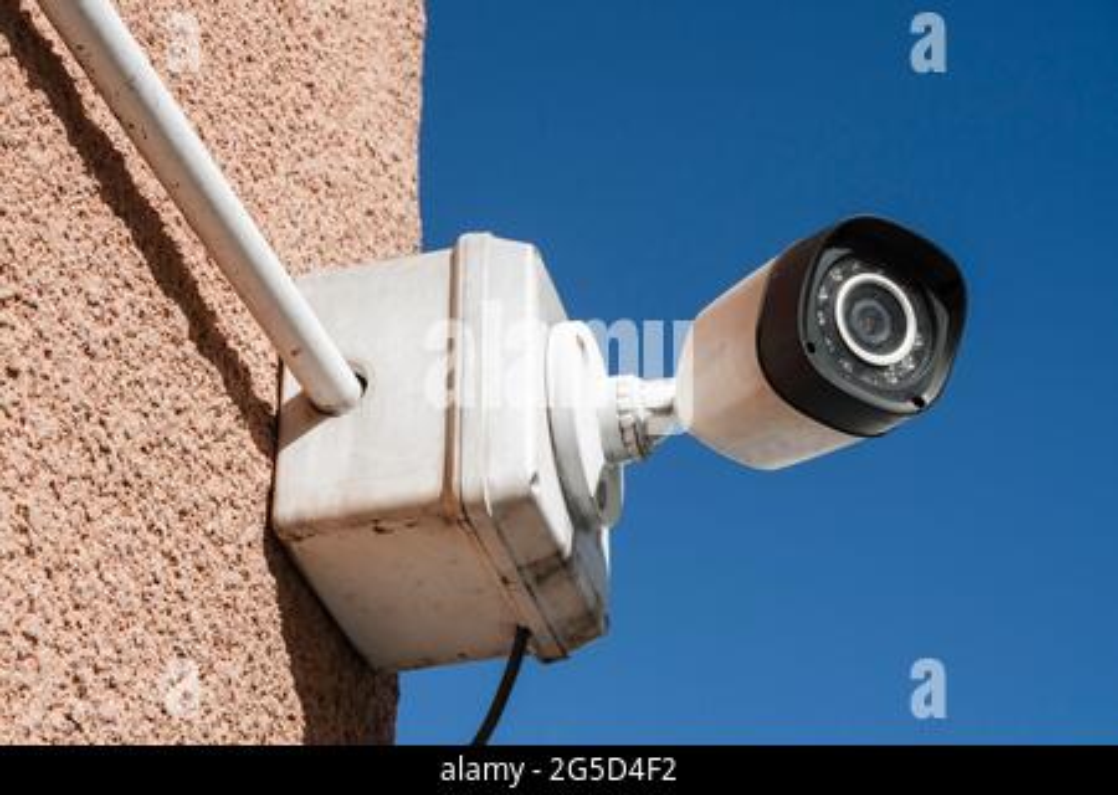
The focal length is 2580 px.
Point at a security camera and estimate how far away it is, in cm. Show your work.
Position in the image: (562, 433)
Edge pixels: (279, 527), (960, 284)
Span in the image = sqrt((960 - 279)^2 + (527 - 284)^2) = 723 px
Physical span ≈ 24.7 cm
Depth = focal length * physical span / span in the image = 2580 * 24.7 / 723 = 88.1 cm
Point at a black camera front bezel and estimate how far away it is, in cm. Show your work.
Position in the image: (801, 334)
Edge pixels: (796, 408), (918, 237)
Span in the image = sqrt((918 - 796)^2 + (408 - 237)^2) = 210 px
Physical span ≈ 7.1 cm
Depth = focal length * physical span / span in the image = 2580 * 7.1 / 210 = 87.2 cm
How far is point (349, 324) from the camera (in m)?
0.914
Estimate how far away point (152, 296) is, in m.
0.829
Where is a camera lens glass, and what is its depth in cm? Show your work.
Position in the image: (870, 326)
Edge pixels: (828, 262), (915, 393)
Span in the image = sqrt((915 - 828)^2 + (393 - 262)^2) = 157 px
Physical span ≈ 5.4 cm
Depth = focal length * physical span / span in the image = 2580 * 5.4 / 157 = 88.7 cm
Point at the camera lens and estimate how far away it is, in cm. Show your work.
Position in the image: (875, 319)
Edge pixels: (855, 277), (895, 361)
Span in the image = sqrt((895 - 855)^2 + (361 - 277)^2) = 93 px
Physical span ≈ 3.2 cm
Depth = focal length * physical span / span in the image = 2580 * 3.2 / 93 = 88.8 cm
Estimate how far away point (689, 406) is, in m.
0.900
